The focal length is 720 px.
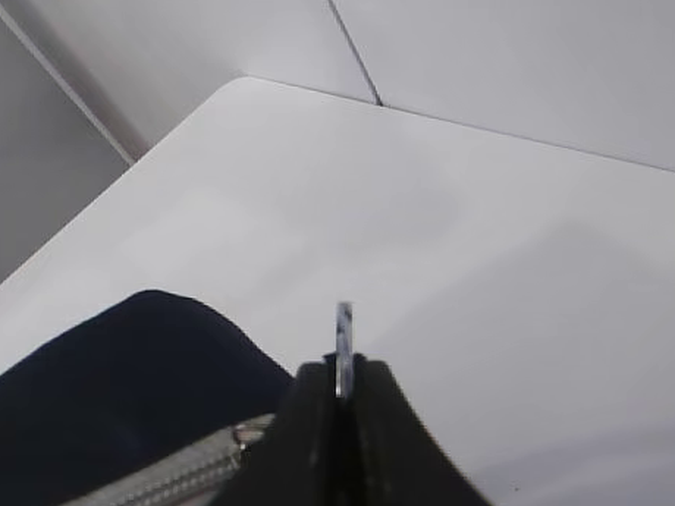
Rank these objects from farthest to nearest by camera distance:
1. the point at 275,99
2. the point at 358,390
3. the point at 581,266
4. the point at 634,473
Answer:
the point at 275,99, the point at 581,266, the point at 634,473, the point at 358,390

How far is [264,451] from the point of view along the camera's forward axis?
88 mm

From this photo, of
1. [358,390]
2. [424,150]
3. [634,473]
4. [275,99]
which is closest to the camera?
[358,390]

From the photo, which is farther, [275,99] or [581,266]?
[275,99]

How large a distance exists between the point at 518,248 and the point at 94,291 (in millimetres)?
351

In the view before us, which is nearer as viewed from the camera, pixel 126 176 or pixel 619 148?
pixel 619 148

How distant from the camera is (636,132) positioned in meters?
0.40

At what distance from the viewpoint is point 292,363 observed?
0.44m

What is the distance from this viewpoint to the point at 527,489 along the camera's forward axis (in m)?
0.33

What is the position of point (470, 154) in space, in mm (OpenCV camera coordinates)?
(92, -68, 497)

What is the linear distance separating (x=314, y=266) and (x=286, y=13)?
8.48 inches

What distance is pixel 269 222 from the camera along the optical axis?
0.55 meters

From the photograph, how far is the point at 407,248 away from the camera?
1.525 feet

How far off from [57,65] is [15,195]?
0.713ft

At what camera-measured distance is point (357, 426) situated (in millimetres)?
94

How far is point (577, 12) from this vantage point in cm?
36.2

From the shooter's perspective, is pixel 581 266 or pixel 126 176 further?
pixel 126 176

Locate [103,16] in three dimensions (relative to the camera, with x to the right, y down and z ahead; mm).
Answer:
(-277, -280, 863)

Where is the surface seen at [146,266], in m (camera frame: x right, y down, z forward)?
(-0.155, 0.011, 0.585)

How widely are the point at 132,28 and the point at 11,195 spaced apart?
1.506 feet

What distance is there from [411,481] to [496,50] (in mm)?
388

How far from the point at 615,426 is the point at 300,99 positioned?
425 mm

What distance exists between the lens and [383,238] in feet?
1.58
